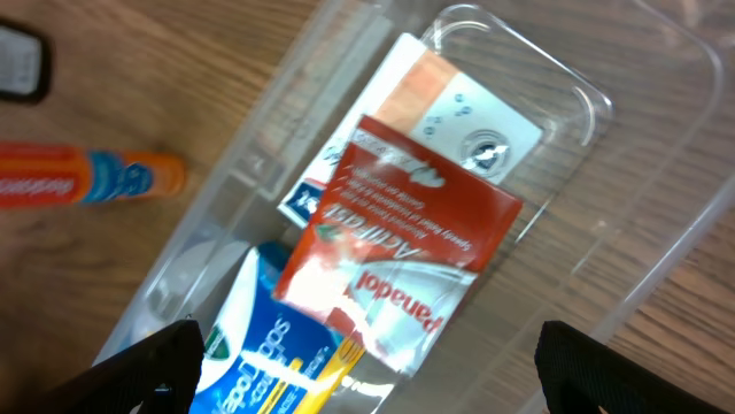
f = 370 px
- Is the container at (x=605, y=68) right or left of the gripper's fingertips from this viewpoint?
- right
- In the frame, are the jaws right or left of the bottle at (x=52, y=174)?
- right
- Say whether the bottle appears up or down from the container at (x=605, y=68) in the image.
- down
